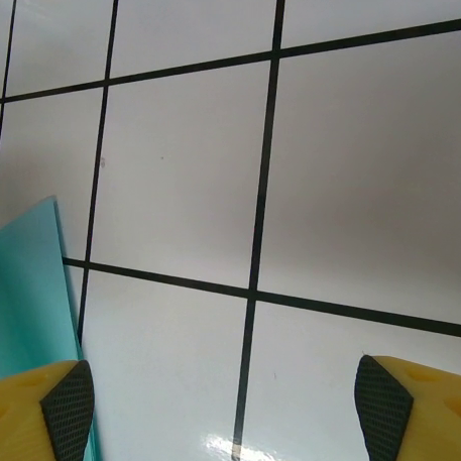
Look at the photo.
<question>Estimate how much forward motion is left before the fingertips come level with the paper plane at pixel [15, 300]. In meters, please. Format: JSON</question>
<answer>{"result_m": 0.133}</answer>
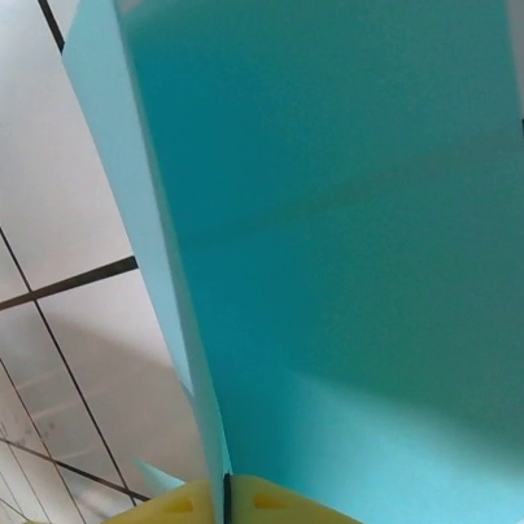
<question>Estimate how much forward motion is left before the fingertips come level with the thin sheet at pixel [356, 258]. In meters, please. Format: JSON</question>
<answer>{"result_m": 0.018}</answer>
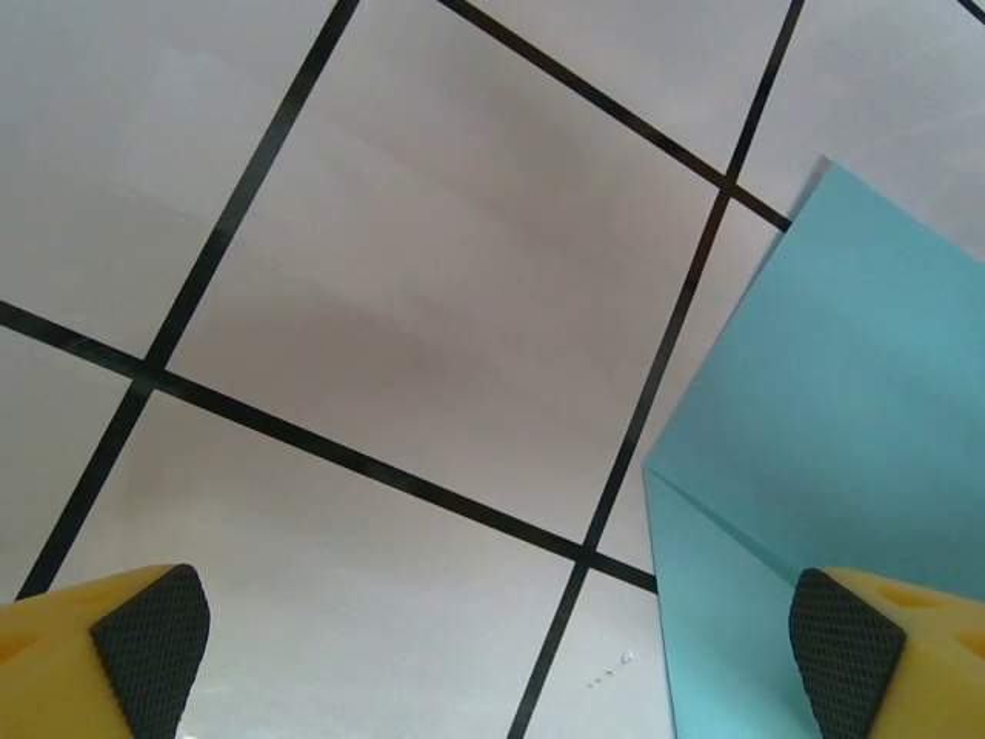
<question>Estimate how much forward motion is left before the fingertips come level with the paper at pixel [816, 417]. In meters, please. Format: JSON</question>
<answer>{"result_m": 0.073}</answer>
